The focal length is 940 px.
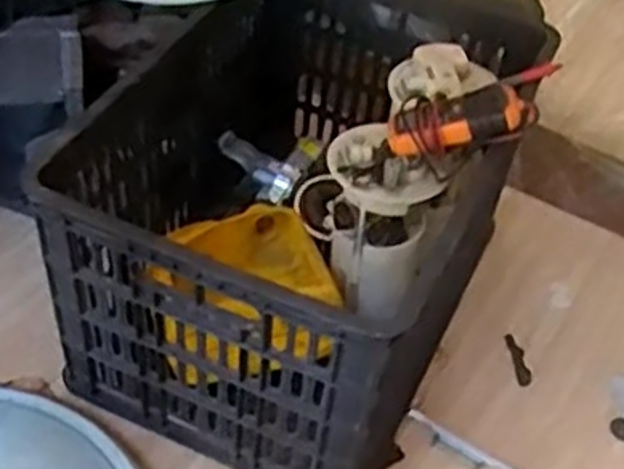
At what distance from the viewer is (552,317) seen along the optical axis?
103.6 centimetres

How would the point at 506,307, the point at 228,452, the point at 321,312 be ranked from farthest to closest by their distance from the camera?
the point at 506,307 > the point at 228,452 > the point at 321,312

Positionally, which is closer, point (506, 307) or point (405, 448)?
point (405, 448)

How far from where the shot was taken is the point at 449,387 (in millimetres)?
958

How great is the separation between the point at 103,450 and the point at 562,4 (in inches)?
42.00

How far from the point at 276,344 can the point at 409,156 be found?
8.73 inches

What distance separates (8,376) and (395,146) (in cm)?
43.9

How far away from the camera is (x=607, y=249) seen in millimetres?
1111

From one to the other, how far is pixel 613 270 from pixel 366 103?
34.2cm

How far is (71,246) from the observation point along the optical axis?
0.754m

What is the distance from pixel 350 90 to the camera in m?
1.085

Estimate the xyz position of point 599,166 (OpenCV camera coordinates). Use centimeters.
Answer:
(37.4, -8.8, 124.3)

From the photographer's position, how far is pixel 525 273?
107.4 centimetres

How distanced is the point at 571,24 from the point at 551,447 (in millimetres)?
789

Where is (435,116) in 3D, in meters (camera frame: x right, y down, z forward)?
(0.108, -0.102, 0.833)

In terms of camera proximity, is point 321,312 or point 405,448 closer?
point 321,312

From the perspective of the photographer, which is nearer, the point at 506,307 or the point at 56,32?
the point at 56,32

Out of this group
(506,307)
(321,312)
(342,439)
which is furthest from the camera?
(506,307)

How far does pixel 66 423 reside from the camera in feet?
2.787

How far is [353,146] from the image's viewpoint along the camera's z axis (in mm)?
863

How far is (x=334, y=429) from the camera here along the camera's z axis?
2.535 ft

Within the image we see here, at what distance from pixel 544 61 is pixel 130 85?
1.299 feet

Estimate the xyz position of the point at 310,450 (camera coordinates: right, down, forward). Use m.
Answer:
(-0.001, 0.188, 0.812)
